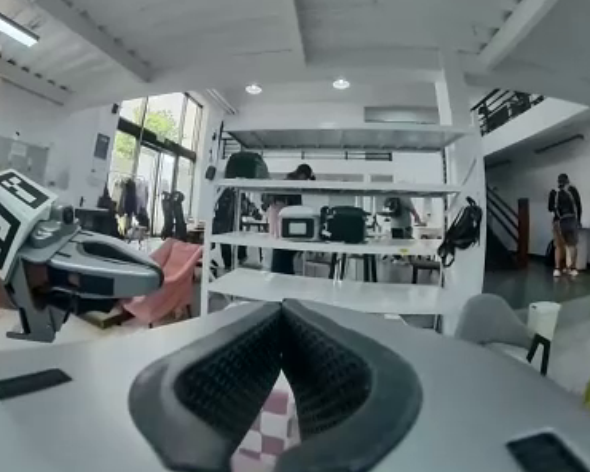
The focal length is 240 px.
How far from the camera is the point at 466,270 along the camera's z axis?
6.261ft

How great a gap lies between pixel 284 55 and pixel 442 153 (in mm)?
1853

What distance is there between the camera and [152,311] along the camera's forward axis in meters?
1.899

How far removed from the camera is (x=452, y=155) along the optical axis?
1880mm

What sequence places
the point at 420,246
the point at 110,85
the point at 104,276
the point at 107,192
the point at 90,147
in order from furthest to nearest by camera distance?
the point at 107,192
the point at 90,147
the point at 110,85
the point at 420,246
the point at 104,276

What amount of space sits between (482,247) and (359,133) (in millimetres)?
1195

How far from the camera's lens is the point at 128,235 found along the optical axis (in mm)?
4393

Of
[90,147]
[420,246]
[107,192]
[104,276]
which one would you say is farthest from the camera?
[107,192]

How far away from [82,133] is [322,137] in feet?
13.205

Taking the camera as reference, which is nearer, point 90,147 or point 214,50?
point 214,50

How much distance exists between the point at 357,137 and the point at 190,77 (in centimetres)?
199.6

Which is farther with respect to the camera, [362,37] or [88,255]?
[362,37]

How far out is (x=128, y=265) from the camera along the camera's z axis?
216mm

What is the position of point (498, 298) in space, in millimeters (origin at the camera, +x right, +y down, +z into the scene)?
(1144, 412, 1178)

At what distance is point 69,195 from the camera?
2946 mm

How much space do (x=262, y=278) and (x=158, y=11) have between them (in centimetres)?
252.9

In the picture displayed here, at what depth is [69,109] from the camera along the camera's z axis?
8.268 ft

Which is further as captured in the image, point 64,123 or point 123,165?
point 123,165

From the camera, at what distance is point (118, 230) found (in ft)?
13.465

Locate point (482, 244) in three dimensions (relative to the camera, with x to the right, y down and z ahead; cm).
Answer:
(127.6, 11.4, 145.6)

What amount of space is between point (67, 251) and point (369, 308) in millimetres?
1643

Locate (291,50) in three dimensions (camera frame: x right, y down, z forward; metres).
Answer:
(-0.027, -1.832, 1.947)

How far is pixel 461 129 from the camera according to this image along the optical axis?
55.27 inches
